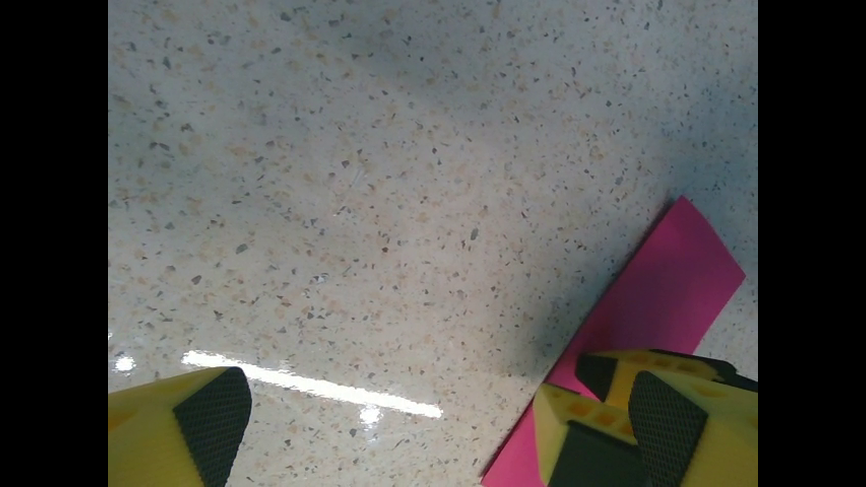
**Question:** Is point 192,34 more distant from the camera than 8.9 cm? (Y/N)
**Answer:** Y

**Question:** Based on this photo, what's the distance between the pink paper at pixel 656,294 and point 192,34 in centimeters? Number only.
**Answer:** 25.5

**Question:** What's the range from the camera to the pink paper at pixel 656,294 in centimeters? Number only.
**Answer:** 23.2

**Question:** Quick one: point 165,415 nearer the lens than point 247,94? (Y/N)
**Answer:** Y

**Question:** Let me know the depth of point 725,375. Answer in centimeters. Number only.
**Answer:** 18.0

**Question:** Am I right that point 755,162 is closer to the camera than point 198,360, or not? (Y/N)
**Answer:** N

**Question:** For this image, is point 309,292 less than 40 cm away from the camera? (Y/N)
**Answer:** Y

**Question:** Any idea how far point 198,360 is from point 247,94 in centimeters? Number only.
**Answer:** 9.9

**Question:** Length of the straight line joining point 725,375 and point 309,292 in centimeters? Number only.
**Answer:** 19.0

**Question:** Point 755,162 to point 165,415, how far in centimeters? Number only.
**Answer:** 30.7

